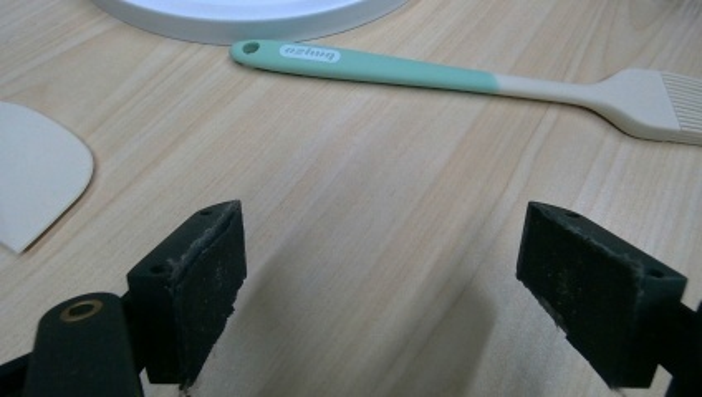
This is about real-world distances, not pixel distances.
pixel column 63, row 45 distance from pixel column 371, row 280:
0.16 m
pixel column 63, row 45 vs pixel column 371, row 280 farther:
pixel column 63, row 45
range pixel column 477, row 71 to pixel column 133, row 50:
0.14 m
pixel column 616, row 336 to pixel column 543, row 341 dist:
0.04 m
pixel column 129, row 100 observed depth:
0.14 m
